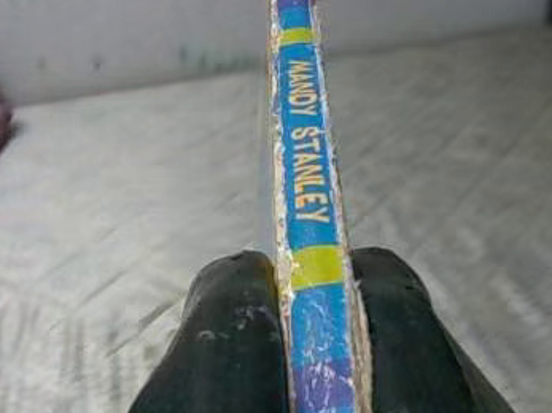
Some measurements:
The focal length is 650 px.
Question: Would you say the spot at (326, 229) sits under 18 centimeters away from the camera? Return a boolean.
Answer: True

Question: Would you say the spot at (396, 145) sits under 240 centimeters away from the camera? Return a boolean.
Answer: True

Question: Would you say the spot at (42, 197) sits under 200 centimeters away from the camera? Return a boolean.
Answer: True

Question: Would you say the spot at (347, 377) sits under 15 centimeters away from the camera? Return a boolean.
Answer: True

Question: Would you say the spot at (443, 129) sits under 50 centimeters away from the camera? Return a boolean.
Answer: False

